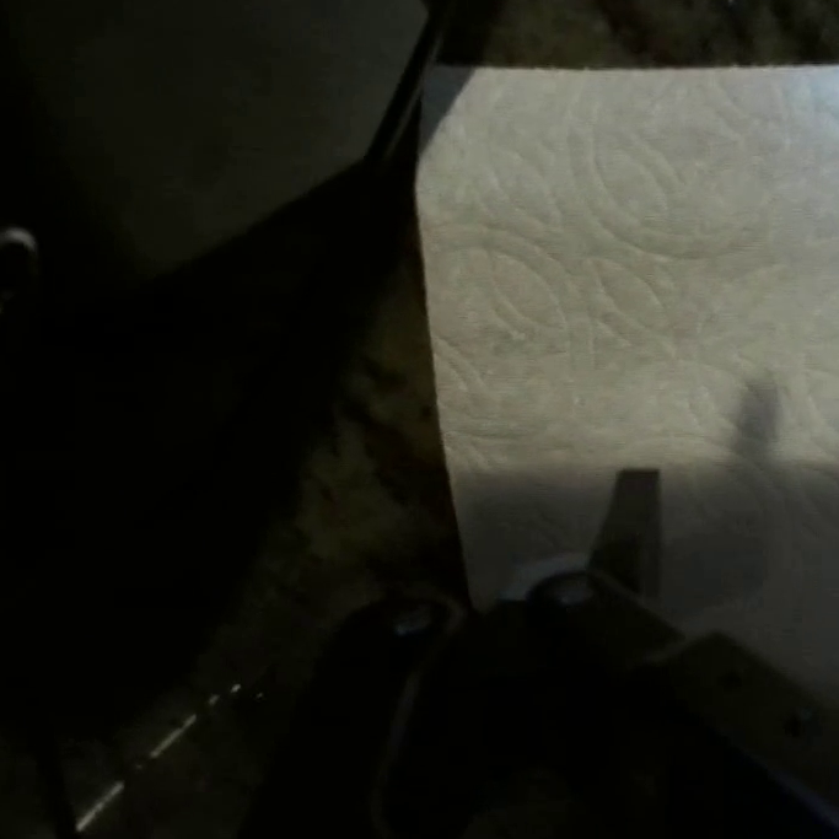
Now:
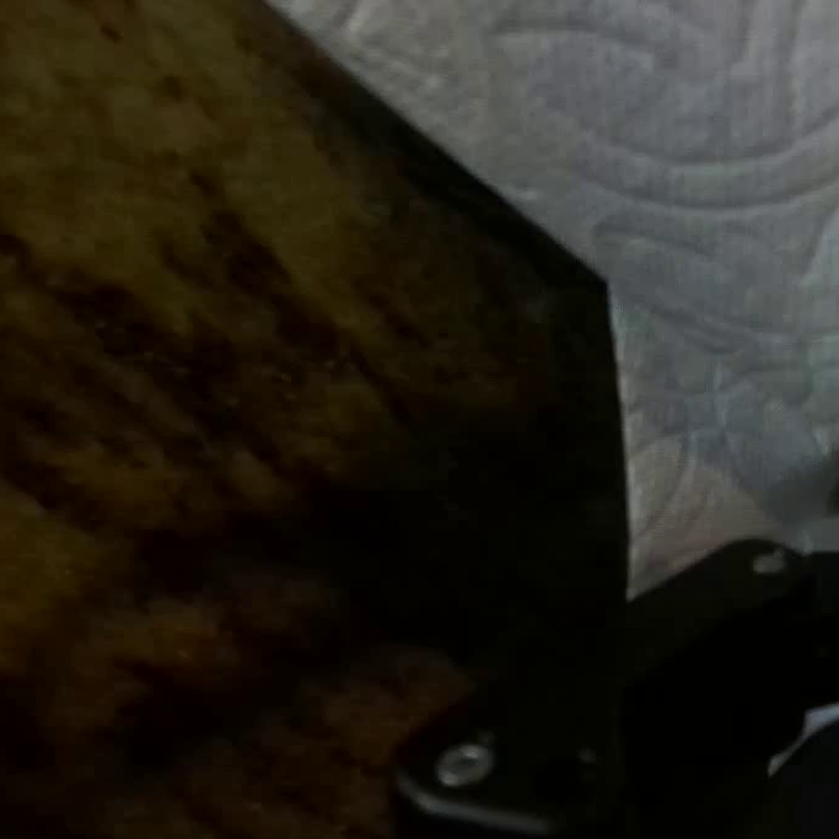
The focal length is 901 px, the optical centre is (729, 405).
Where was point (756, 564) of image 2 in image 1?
on the gripper
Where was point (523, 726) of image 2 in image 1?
on the gripper
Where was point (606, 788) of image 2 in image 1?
on the gripper
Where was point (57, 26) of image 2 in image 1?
out of view
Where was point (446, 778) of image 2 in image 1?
on the gripper
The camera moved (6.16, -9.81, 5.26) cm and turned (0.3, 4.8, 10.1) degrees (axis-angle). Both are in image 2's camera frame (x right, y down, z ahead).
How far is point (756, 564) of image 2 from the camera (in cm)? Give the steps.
Match in image 1: it moves with the camera, so can't triangulate
Estimated depth ≈ 11.9 cm
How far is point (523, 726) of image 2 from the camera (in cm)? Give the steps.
Match in image 1: it moves with the camera, so can't triangulate
Estimated depth ≈ 9.0 cm
